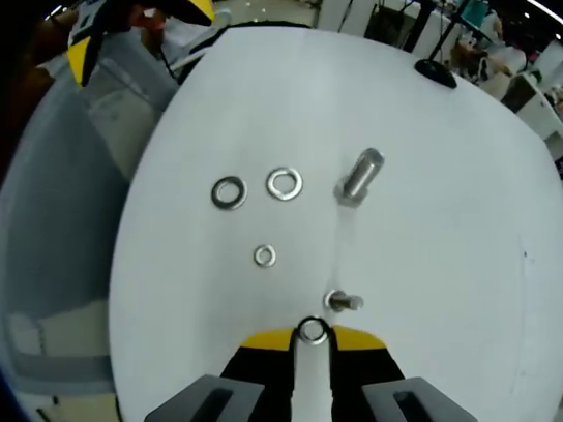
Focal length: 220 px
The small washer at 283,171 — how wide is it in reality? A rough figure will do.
4 cm
